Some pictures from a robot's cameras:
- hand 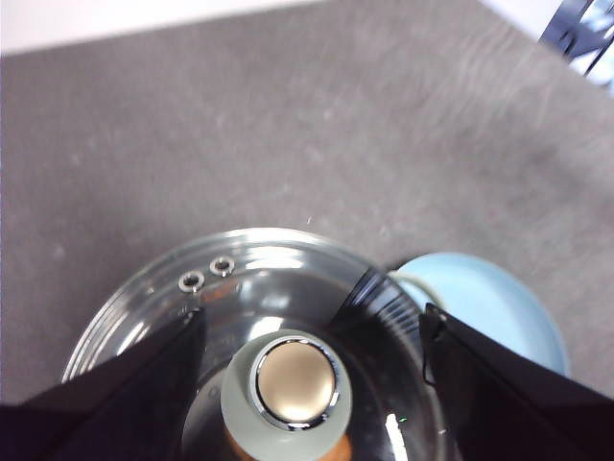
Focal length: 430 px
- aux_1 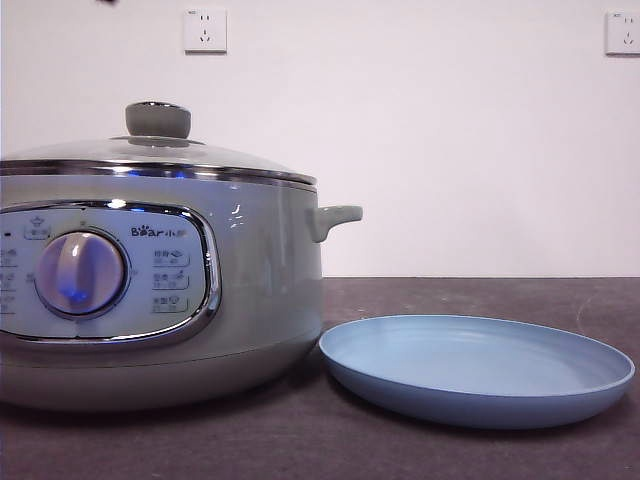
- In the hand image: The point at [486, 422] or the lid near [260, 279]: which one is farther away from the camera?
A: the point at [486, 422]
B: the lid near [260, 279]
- B
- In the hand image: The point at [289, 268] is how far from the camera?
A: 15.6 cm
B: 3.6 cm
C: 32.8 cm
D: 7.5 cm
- C
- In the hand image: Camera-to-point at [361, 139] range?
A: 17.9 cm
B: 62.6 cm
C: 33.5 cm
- B
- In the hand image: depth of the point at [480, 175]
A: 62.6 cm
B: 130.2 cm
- A
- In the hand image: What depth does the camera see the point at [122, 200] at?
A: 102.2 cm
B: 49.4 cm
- B
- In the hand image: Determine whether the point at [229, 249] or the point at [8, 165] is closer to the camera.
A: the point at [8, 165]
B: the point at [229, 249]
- B
